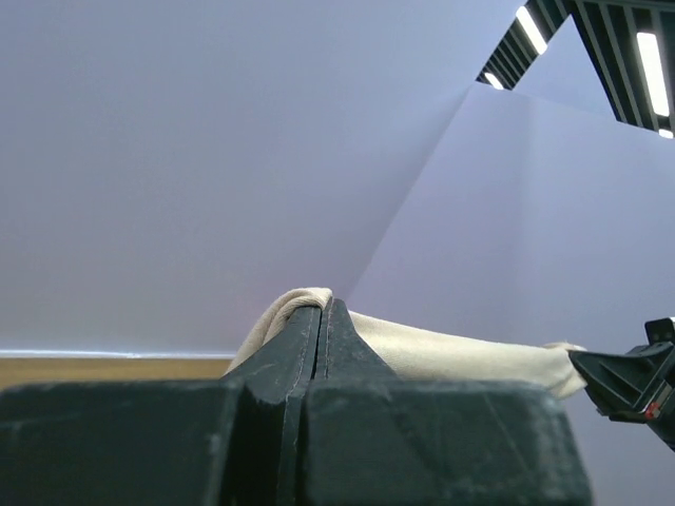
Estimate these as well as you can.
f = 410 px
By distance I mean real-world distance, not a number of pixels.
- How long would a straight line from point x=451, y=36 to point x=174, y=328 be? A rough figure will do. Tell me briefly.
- Approximately 937 mm.
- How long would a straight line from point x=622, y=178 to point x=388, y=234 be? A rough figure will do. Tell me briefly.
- Approximately 578 mm.
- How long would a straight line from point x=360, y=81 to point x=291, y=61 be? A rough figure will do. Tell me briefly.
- Approximately 170 mm.
